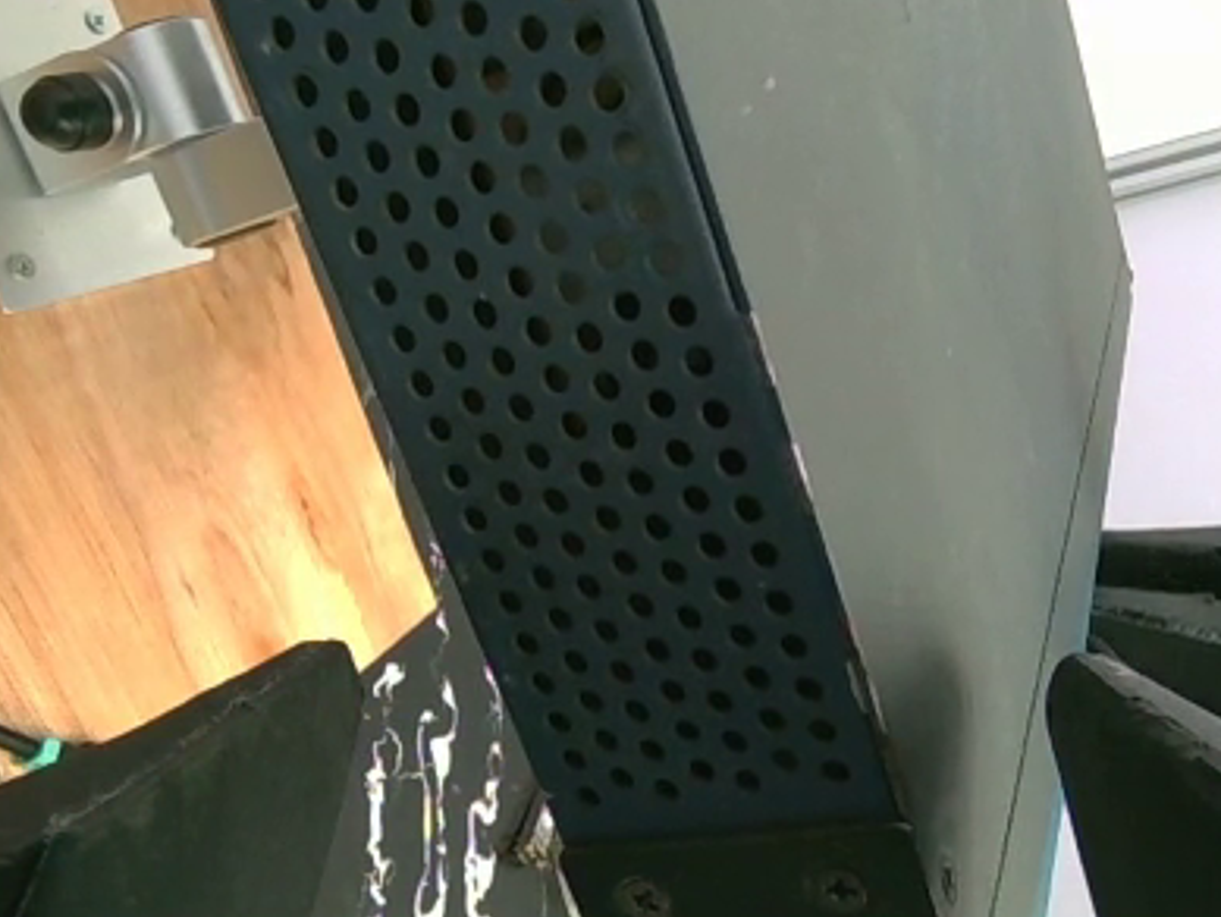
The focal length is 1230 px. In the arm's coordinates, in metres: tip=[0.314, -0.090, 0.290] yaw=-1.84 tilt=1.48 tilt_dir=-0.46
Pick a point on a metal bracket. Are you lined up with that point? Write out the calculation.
Metal bracket: pixel (89, 117)
Spot straight below the gripper: left of the picture
Offset right in the picture: about 0.033 m
Offset up in the picture: about 0.228 m
Picture right, in the arm's axes = (cos(yaw), sin(yaw)) = (cos(-1.84), sin(-1.84)) = (-0.266, -0.964)
Picture up, in the arm's axes = (-sin(yaw), cos(yaw)) = (0.964, -0.266)
Move = offset right * picture right + offset up * picture up = 0.033 * (-0.266, -0.964) + 0.228 * (0.964, -0.266) = (0.211, -0.092) m
New position = tip + move = (0.314, -0.090) + (0.211, -0.092) = (0.525, -0.182) m
Distance to move = sqrt(0.211^2 + (-0.092)^2) = 0.230 m
Lined up (within 0.02 m)? 0.230 >= 0.02, so no
